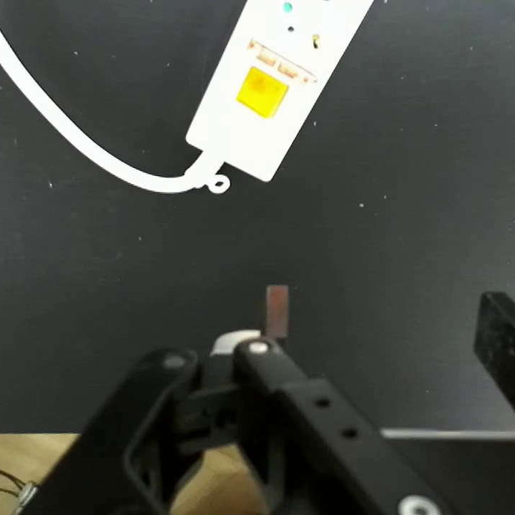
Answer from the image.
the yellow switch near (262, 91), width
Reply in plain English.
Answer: The span of the yellow switch near (262, 91) from edge to edge is 2.0 cm.
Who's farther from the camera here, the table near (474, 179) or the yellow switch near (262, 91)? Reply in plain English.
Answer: Of the table near (474, 179) and the yellow switch near (262, 91), the more remote from the camera is the table.
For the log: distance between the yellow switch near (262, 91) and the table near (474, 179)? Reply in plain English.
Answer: The distance of the yellow switch near (262, 91) from the table near (474, 179) is about 14.5 cm.
